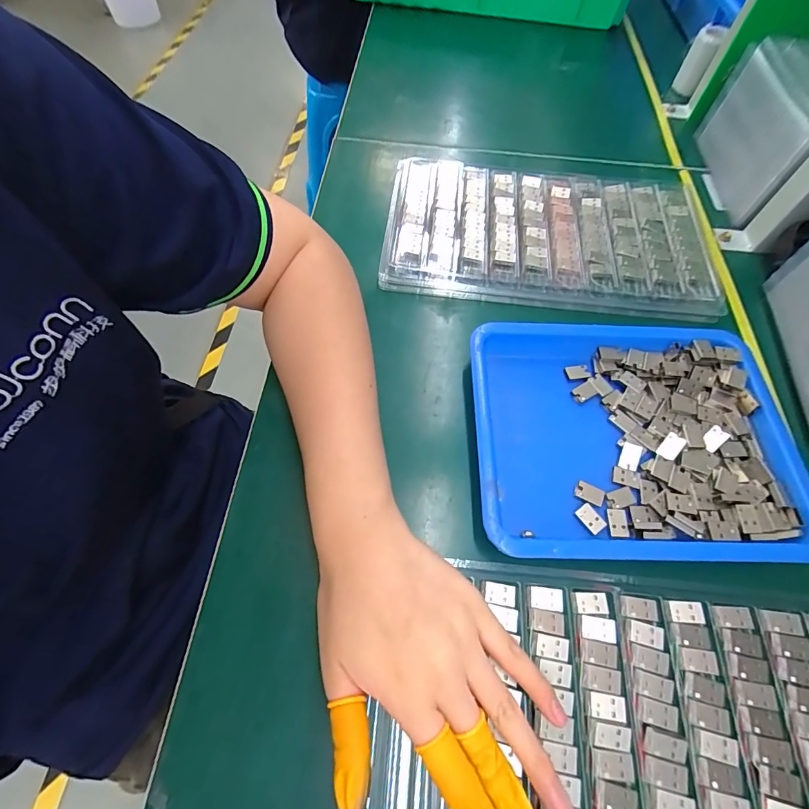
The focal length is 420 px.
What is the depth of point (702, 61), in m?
0.504
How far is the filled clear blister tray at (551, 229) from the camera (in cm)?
39.5
